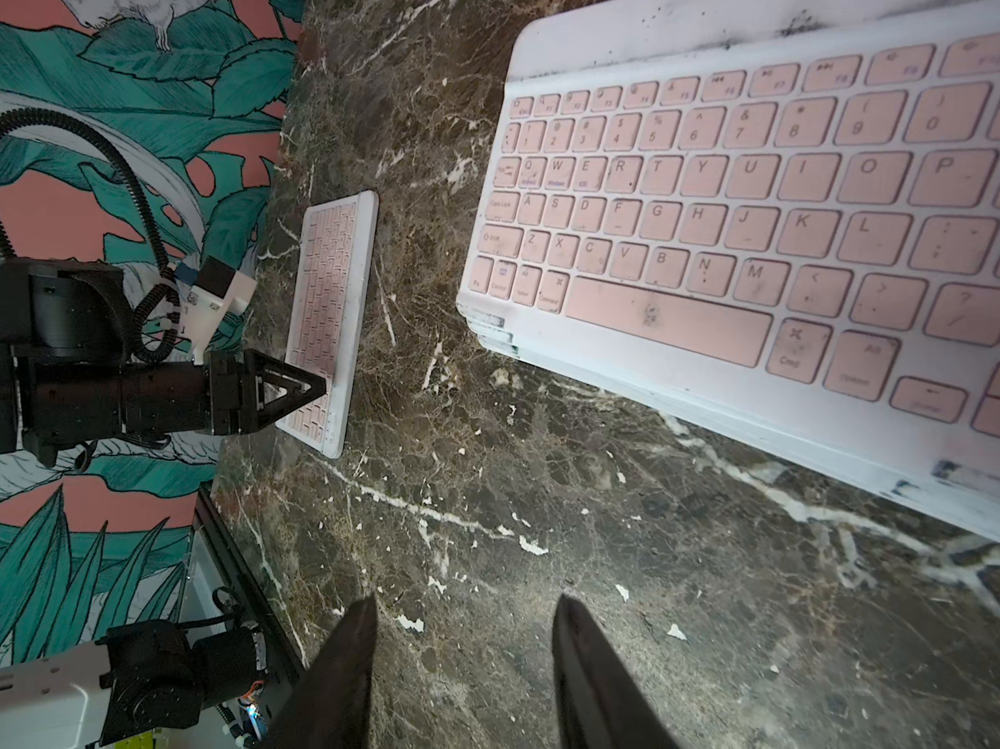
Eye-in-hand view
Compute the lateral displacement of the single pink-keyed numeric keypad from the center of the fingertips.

141 mm left, more or less.

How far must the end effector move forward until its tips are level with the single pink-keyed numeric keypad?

I'd say 364 mm.

